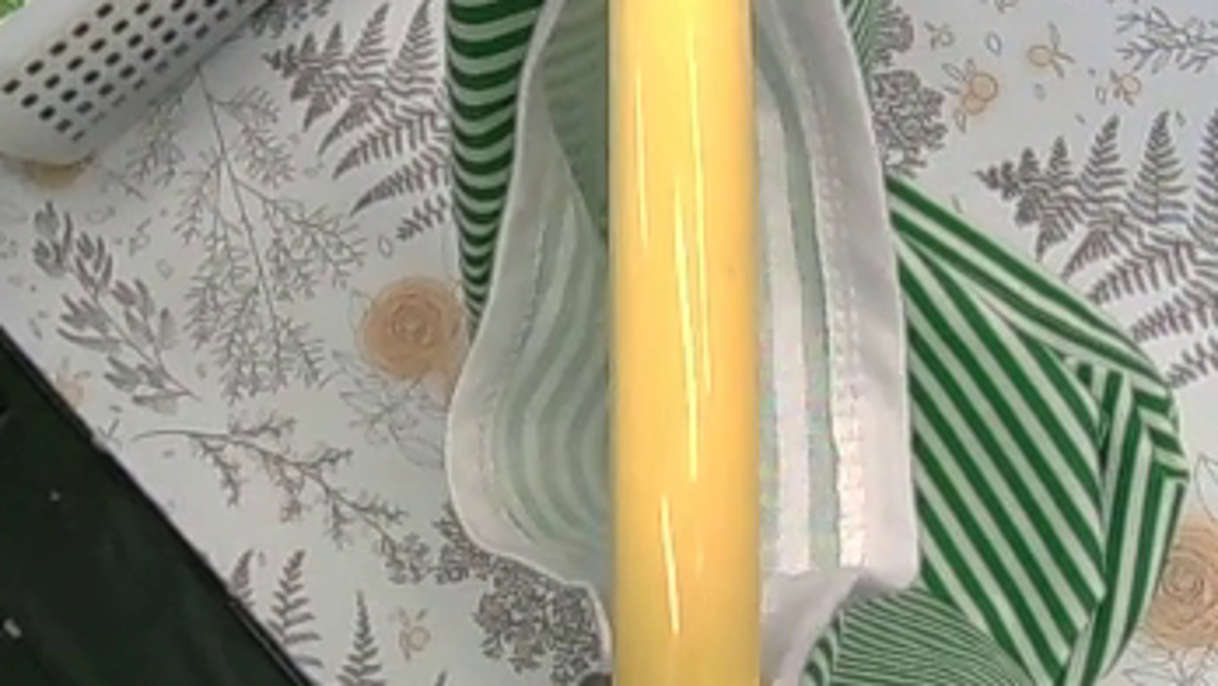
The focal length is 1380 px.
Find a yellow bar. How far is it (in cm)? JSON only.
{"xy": [684, 134], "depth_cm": 10.6}
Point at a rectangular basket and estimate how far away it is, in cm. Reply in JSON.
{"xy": [68, 71], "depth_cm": 48.5}
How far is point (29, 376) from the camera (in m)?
0.532
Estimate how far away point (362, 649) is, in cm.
48.7
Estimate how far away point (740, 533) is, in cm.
10.4
